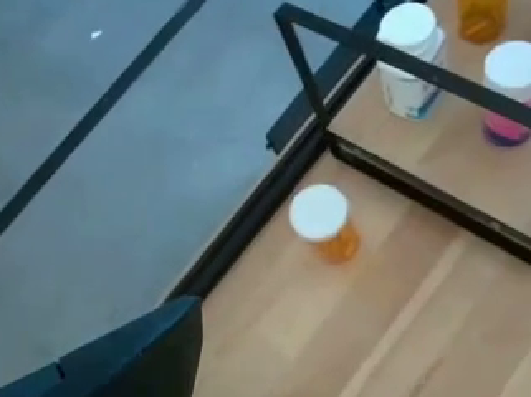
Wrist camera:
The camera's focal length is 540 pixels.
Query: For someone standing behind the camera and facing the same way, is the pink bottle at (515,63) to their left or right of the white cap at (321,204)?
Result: right
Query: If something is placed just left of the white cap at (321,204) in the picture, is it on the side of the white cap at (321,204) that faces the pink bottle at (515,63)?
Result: no
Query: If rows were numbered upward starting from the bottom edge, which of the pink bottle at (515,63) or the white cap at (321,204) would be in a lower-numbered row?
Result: the white cap
